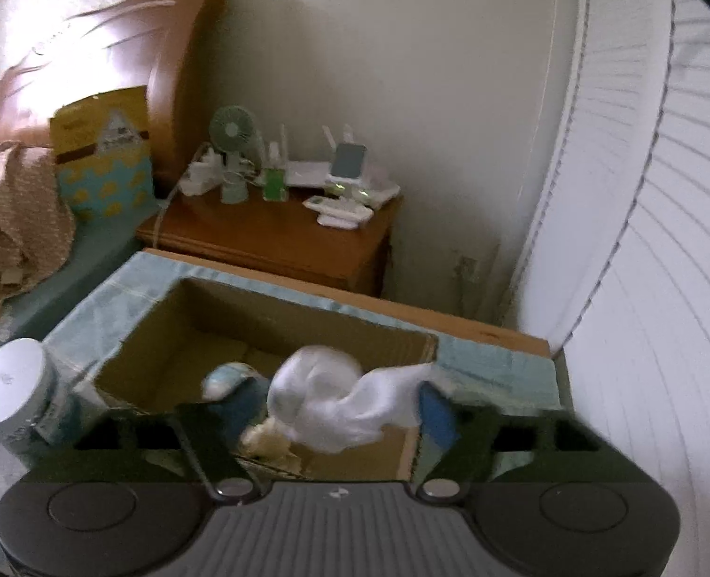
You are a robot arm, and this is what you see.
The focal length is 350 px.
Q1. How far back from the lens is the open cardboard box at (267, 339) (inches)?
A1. ~11.6 in.

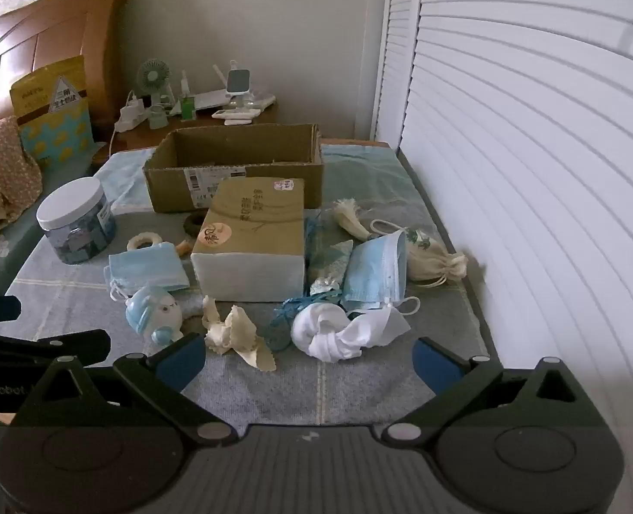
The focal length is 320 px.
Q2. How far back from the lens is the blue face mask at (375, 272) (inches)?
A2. ~10.5 in.

